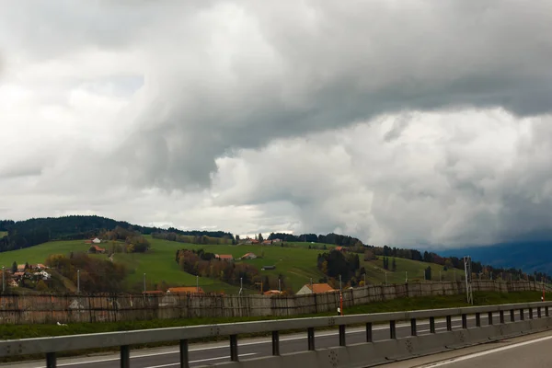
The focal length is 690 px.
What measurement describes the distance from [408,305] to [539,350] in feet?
118

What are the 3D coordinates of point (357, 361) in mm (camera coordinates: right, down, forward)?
(1594, 3466, 13453)

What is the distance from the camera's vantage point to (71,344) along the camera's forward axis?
7.96 meters

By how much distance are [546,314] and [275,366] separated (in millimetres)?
19651

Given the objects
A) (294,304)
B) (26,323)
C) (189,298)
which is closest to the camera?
(26,323)

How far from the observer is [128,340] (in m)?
8.66

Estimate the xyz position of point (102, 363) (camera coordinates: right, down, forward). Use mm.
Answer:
(-4324, 4485, 17141)

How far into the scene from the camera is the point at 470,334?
63.2 ft

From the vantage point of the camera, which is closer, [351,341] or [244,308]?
[351,341]

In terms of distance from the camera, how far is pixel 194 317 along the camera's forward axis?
35906 mm

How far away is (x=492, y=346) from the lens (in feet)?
61.4

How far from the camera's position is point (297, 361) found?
38.4 feet

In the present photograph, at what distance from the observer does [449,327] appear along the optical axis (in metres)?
18.0

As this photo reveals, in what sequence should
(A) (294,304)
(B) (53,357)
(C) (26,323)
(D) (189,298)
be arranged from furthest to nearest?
(A) (294,304)
(D) (189,298)
(C) (26,323)
(B) (53,357)

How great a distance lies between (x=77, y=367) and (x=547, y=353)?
11.5 metres

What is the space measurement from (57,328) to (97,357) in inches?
281

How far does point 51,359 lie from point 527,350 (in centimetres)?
1311

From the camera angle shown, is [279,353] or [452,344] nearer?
[279,353]

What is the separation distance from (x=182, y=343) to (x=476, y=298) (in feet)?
184

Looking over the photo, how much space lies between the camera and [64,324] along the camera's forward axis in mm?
28375

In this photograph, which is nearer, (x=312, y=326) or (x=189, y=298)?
(x=312, y=326)

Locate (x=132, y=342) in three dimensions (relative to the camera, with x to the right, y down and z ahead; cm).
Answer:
(-182, 202, 873)

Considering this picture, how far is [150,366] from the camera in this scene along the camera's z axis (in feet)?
54.0
